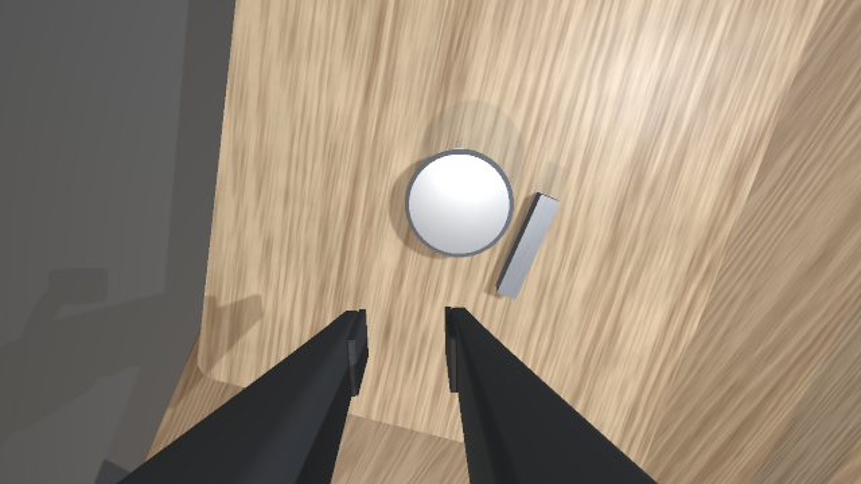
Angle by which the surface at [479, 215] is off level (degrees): 0
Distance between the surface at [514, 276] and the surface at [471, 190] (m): 0.081
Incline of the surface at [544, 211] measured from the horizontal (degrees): 1
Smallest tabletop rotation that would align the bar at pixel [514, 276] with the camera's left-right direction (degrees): 69
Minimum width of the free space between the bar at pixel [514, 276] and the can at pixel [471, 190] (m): 0.015
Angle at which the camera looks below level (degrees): 77
